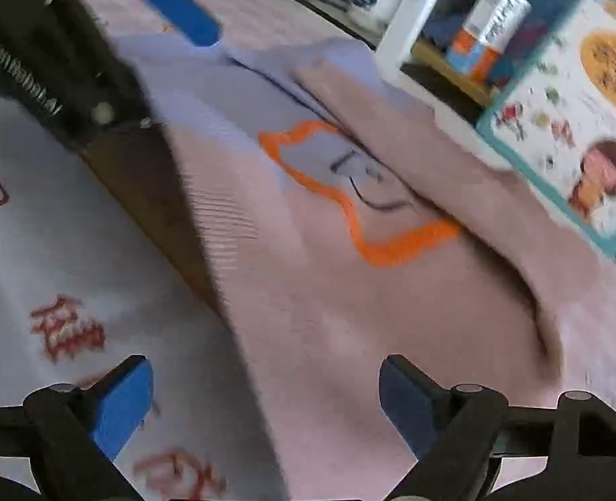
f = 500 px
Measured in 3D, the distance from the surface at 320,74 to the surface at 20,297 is 33.2 cm.
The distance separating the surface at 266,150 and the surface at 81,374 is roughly 19.0 cm.
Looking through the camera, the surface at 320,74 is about 42.5 cm away.
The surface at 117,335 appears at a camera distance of 18.0 cm.
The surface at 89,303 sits 18.4 cm from the camera.
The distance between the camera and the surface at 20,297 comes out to 17.1 cm.
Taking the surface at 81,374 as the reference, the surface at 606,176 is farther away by 35.2 cm.
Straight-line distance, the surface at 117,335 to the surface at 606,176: 55.5 cm.
